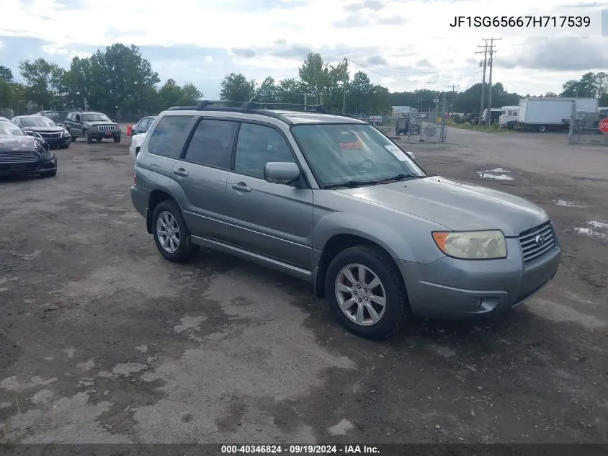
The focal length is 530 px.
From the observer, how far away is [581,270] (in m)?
6.33

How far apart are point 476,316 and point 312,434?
1.60 metres

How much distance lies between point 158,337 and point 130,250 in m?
2.93

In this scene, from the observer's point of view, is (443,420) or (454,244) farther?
(454,244)

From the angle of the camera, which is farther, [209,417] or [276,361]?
[276,361]

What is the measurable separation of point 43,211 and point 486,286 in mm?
8408

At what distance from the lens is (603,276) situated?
610 centimetres

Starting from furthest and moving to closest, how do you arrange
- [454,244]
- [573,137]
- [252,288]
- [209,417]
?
[573,137]
[252,288]
[454,244]
[209,417]

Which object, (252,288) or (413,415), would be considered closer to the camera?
(413,415)

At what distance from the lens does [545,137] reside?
136 feet

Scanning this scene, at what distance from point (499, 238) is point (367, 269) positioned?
103cm

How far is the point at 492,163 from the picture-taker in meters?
19.2

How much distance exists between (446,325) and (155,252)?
398cm

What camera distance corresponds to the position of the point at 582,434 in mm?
3198

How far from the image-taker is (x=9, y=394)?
3.55 m

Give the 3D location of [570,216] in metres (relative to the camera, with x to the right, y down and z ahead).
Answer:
(4.73, -0.21, 9.39)

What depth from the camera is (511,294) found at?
3.99 m

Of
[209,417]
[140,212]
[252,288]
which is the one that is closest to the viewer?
[209,417]

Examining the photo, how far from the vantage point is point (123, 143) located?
95.7 feet

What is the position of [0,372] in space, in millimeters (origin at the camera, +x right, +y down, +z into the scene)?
(-2213, 1050, 3850)

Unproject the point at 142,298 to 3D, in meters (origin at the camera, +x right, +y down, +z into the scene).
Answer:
(-1.63, 0.71, 5.33)

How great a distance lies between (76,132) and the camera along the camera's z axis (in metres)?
29.8

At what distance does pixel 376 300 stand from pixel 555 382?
4.61 feet
